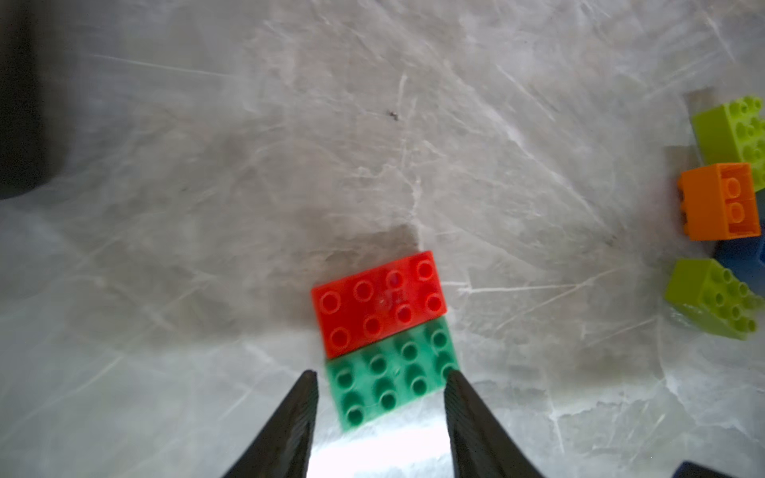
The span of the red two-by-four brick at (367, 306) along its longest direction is 6 centimetres.
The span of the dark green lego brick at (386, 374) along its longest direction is 6 centimetres.
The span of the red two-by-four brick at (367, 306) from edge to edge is 3 centimetres.
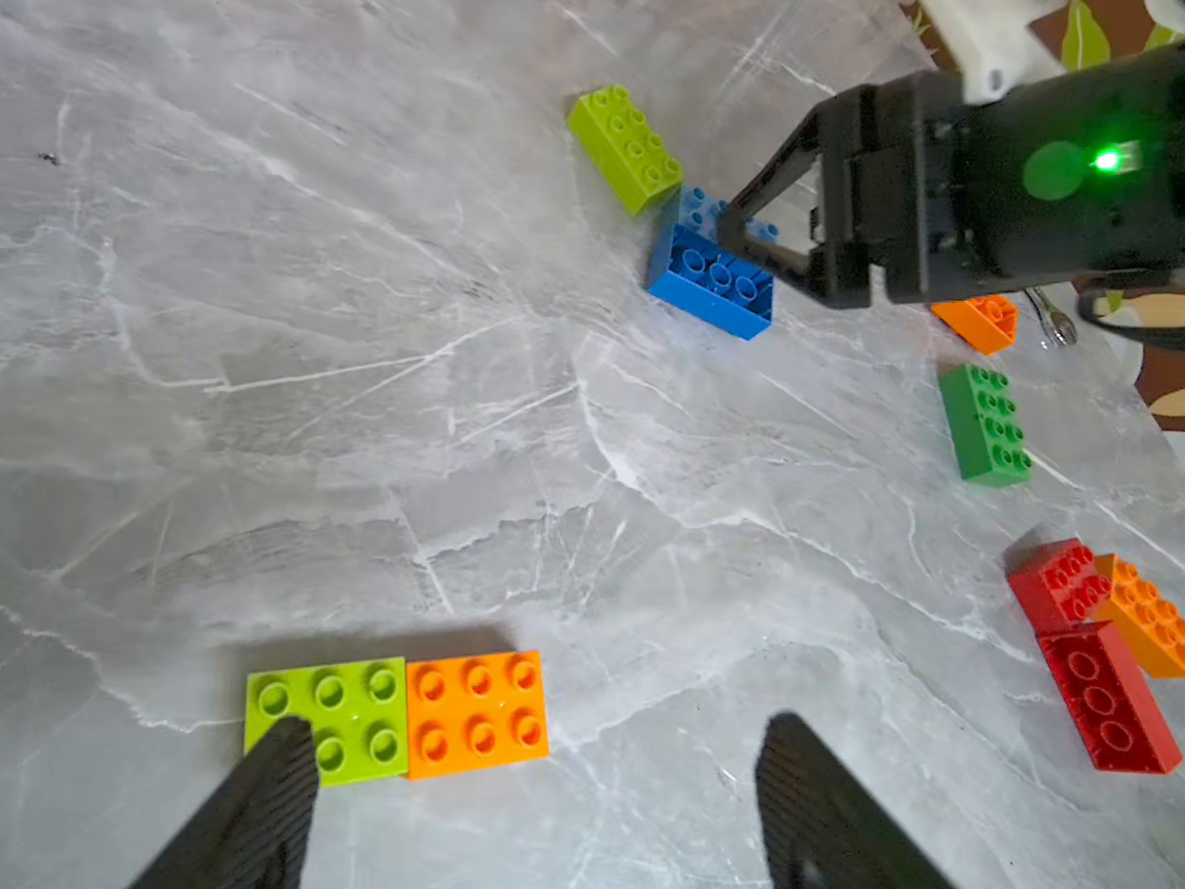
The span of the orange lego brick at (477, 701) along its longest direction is 5 centimetres.
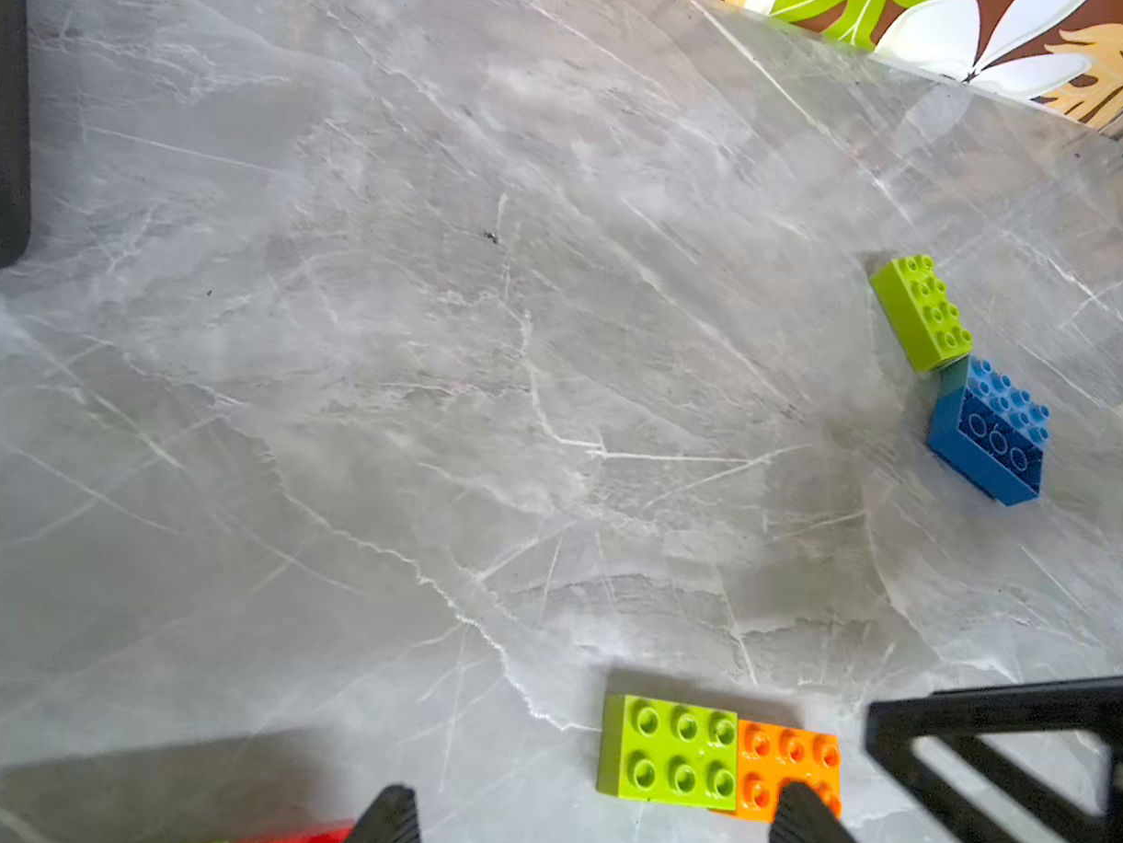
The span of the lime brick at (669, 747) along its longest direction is 5 centimetres.
